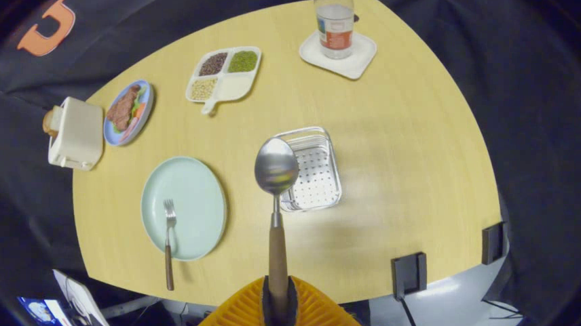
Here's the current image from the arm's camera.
farther item, the pale wooden tabletop at (403,156) vs the mint plate at (183,209) ... The mint plate.
range to pixel (381,66) ... 36.5 cm.
the divided snack tray at (223,76) distance from viewpoint ... 41.4 cm.
farthest of pixel (199,60) and the fork at (168,238) ... Pixel (199,60).
